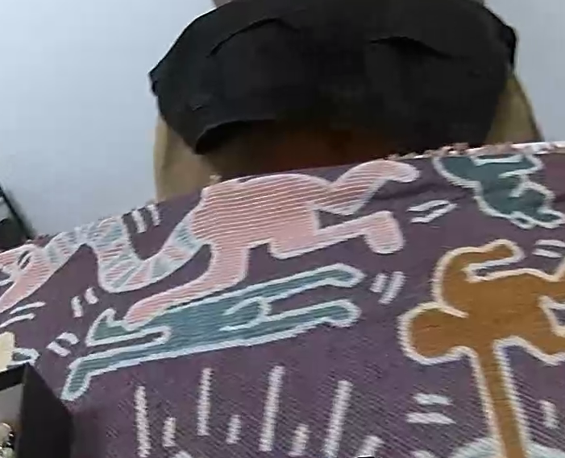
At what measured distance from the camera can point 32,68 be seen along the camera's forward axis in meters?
1.535

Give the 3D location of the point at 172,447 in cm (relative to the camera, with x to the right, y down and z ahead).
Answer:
(-6.4, 13.1, 27.2)

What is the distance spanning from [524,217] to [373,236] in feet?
0.435

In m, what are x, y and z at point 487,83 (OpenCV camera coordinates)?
(0.254, -0.186, 0.556)

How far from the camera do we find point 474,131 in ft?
1.839

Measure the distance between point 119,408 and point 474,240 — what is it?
11.55 inches

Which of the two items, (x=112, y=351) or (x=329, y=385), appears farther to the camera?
(x=112, y=351)

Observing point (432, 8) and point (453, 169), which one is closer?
point (453, 169)

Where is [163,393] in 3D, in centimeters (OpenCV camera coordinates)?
(-7.8, 10.9, 31.0)

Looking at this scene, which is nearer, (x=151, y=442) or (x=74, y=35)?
(x=151, y=442)

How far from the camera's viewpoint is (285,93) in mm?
611

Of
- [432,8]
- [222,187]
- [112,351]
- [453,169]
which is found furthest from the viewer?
[432,8]

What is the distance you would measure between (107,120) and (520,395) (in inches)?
66.34

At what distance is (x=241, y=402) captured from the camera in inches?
11.52

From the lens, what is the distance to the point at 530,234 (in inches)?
14.37

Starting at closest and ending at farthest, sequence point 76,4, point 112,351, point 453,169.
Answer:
point 112,351
point 453,169
point 76,4

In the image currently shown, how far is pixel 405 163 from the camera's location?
0.452m

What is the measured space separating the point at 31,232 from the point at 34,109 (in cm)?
55.8

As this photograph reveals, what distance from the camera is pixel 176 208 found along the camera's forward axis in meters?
0.472

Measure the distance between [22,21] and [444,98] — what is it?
4.832 ft

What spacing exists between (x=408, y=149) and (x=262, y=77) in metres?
0.195

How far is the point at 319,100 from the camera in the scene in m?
0.635

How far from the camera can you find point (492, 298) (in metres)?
0.319
